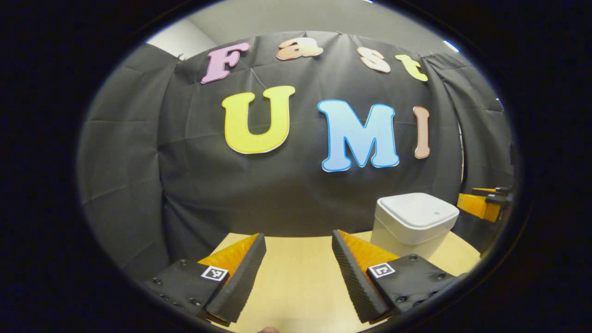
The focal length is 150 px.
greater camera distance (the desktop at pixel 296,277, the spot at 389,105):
The spot at 389,105
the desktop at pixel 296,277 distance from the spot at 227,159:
62.6 centimetres
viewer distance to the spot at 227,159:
62.6 centimetres
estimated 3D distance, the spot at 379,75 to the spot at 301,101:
53.6 centimetres
